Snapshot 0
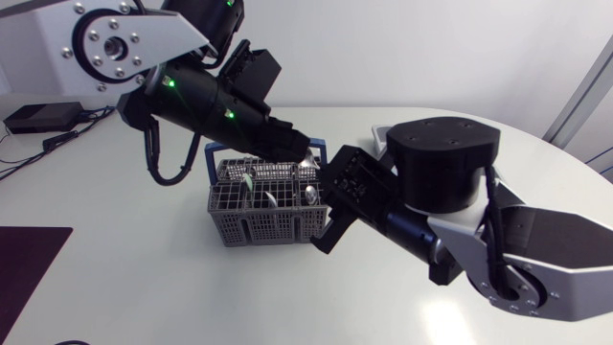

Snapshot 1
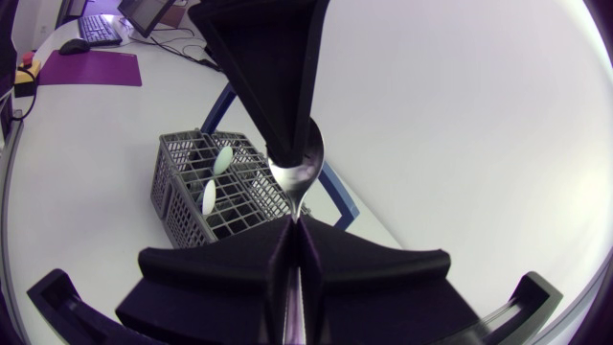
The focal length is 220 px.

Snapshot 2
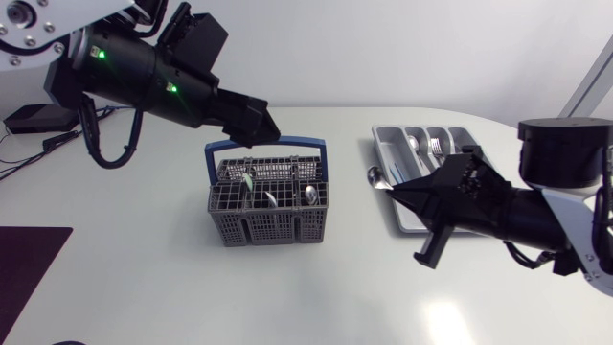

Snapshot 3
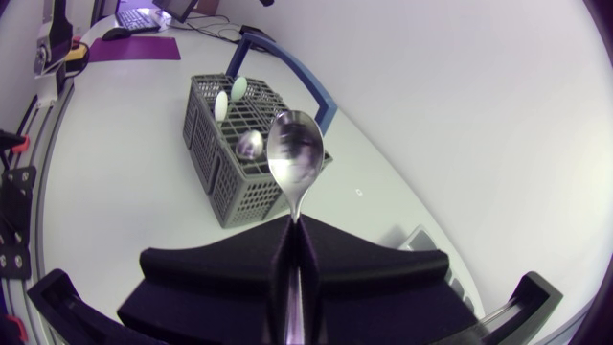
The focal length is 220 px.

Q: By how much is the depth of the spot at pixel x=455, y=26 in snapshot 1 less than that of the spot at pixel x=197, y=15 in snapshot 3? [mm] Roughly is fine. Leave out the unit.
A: 629
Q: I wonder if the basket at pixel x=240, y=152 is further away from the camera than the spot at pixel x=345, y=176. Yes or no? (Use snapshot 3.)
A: No.
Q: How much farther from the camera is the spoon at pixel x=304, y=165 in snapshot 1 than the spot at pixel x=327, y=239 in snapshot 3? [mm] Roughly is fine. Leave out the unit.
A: 41
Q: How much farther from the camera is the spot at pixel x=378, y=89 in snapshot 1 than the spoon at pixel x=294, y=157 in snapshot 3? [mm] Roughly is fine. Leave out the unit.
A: 552
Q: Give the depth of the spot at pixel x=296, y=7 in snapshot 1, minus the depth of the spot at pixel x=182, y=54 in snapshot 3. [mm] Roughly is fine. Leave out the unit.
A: -540
